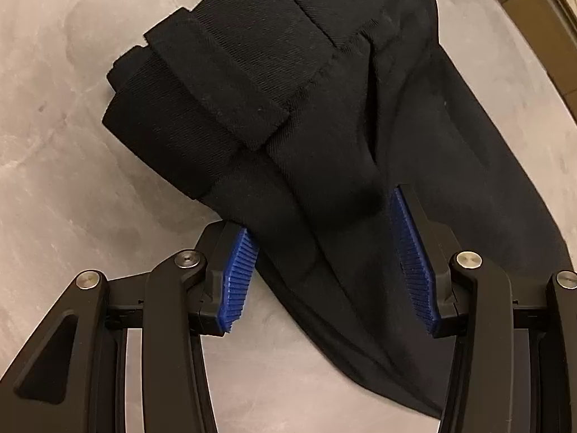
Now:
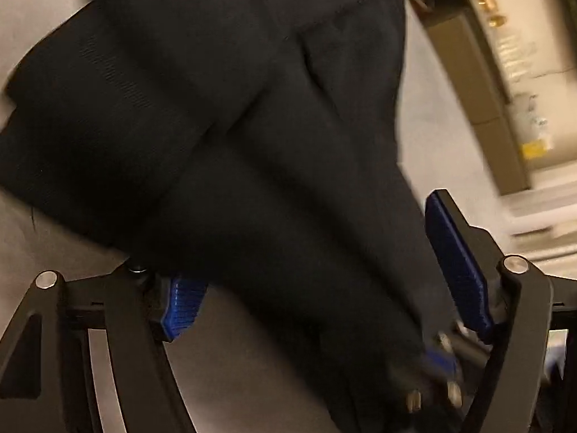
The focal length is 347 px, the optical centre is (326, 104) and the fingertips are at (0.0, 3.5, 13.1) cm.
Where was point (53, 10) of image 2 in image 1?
[148, 14]
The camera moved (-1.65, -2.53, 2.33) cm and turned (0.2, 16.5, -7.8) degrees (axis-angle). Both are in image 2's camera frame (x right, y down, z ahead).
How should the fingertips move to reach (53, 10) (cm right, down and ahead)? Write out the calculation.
In image 1: (148, 14)
Lens distortion: too large to triangulate
Estimated depth ≈ 11.7 cm
Right of the camera ≈ -12.3 cm
Down from the camera ≈ -4.2 cm
Offset = (right, down, depth) - fingertips = (-12.3, -4.2, 11.7) - (0.0, 3.5, 13.1) = (-12.3, -7.7, -1.4) cm
Between the fingers? no
